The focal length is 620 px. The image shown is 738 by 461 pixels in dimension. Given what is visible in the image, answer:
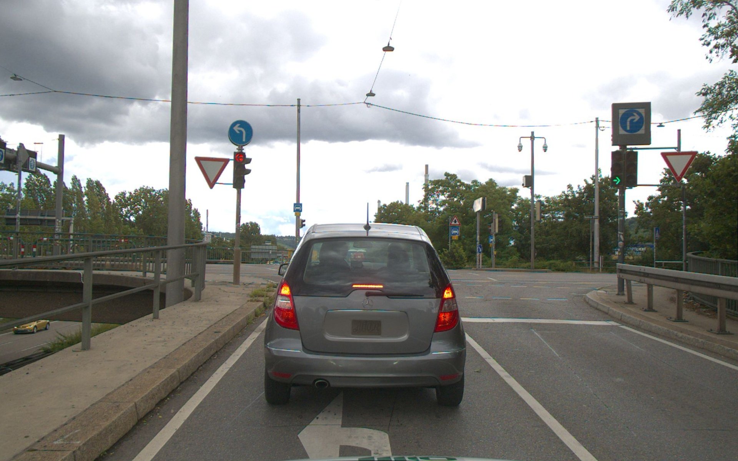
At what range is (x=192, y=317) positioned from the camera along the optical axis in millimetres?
9358

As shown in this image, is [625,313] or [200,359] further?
[625,313]

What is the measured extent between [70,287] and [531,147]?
20.7m

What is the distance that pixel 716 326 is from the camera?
9.89 metres

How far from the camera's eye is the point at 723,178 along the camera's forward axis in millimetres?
15014

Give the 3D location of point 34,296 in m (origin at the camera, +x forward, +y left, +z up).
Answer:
(17.84, 9.78, -1.89)

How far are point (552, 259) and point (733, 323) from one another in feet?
139

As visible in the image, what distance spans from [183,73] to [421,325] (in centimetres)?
842

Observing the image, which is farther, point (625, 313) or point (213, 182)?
point (213, 182)

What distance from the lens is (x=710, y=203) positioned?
52.1ft

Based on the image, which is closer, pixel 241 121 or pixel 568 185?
pixel 241 121

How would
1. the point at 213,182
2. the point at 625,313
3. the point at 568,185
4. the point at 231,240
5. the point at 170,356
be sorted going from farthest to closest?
the point at 568,185 > the point at 231,240 > the point at 213,182 > the point at 625,313 > the point at 170,356

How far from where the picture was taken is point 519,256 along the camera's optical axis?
49400 millimetres

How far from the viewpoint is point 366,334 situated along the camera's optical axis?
5194 millimetres

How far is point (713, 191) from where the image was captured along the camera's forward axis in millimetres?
15117

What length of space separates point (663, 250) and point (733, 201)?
3093 centimetres

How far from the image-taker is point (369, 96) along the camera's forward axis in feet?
108

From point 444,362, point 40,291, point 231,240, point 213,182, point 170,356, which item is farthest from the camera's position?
point 231,240

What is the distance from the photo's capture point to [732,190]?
15204 millimetres

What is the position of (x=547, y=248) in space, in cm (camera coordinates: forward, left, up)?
(5061, -1411, -170)

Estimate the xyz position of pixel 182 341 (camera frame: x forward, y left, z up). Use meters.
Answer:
(7.26, 2.25, -1.28)

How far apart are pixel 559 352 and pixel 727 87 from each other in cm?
1517

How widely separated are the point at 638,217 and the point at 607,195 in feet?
10.8
